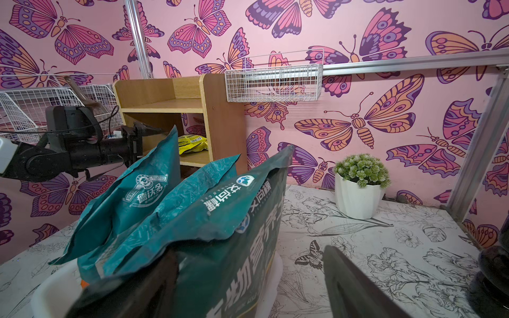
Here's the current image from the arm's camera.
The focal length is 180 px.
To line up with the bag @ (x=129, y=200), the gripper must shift left.
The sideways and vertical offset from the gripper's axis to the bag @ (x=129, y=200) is 17.3 cm to the left and 7.9 cm down.
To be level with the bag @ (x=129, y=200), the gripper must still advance 13.8 cm.
